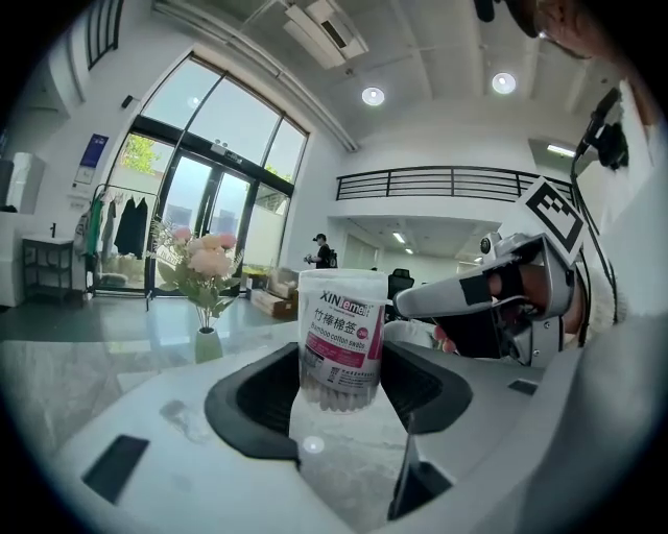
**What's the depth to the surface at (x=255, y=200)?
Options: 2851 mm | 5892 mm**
2851 mm

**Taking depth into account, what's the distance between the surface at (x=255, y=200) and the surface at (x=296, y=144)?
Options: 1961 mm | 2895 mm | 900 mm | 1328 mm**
1961 mm

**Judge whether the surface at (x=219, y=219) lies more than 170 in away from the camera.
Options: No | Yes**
No

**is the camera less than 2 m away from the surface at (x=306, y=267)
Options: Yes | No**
No

